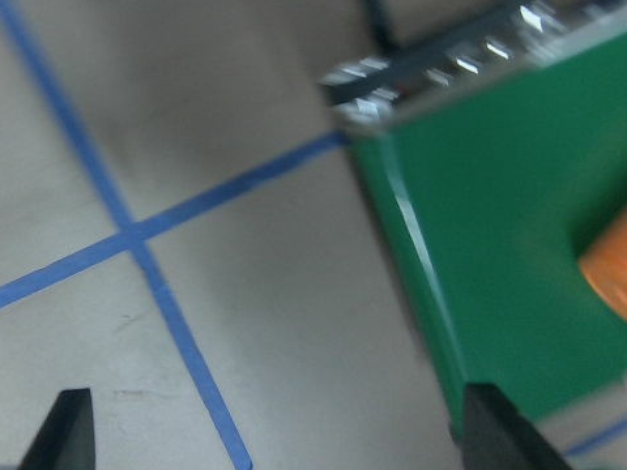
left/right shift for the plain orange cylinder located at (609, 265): 15.6 cm right
